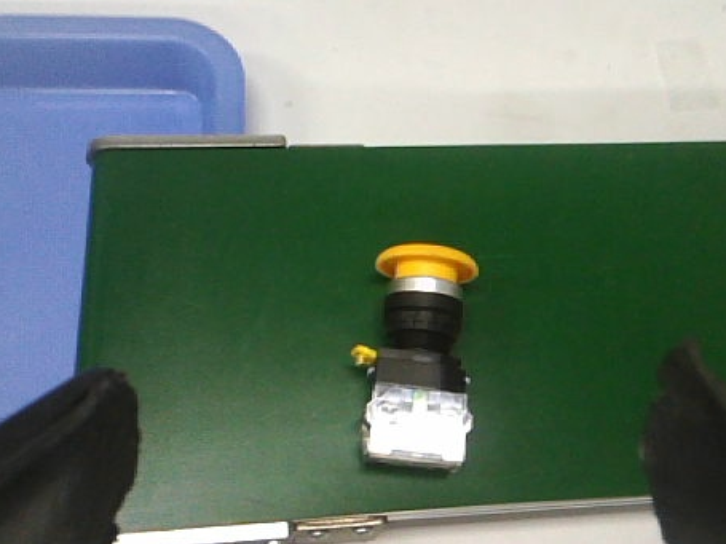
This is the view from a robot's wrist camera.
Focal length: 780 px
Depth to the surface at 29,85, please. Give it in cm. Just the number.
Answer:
40.2
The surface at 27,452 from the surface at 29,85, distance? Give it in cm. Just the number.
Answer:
36.0
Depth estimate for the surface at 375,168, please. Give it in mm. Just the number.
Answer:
326
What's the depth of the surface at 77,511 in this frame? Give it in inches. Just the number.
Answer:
3.8
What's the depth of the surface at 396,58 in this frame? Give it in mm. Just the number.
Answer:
427
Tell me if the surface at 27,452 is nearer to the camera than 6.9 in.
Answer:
Yes
